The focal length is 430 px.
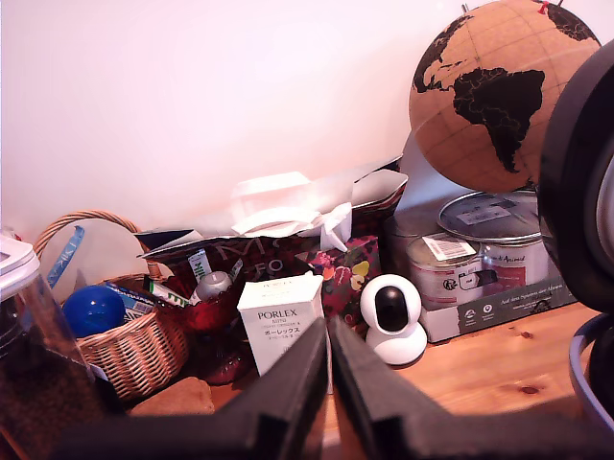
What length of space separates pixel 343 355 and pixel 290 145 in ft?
1.850

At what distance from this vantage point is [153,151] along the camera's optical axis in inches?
24.50

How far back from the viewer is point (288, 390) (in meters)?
0.087

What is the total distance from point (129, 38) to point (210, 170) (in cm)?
19.7

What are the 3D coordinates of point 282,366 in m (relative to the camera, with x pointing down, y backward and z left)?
(0.031, -0.098, 0.006)

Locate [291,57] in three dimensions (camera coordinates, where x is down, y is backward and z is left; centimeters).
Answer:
(-23.6, -59.9, 2.6)

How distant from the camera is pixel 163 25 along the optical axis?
1.857 feet

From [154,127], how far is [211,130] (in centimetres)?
7.7

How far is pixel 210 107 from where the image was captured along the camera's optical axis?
2.002ft

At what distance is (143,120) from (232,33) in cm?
17.1

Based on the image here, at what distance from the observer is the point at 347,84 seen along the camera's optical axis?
62.3 centimetres

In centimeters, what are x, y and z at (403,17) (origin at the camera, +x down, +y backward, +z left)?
(-29.0, -59.9, -12.8)

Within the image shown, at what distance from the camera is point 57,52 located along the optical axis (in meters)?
0.561

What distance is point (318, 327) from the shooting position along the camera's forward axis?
0.395 feet

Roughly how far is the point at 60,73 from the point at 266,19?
10.93 inches

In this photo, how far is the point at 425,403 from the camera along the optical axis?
0.269 ft

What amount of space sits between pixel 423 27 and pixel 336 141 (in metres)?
0.196

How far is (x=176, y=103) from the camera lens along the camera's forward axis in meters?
0.602
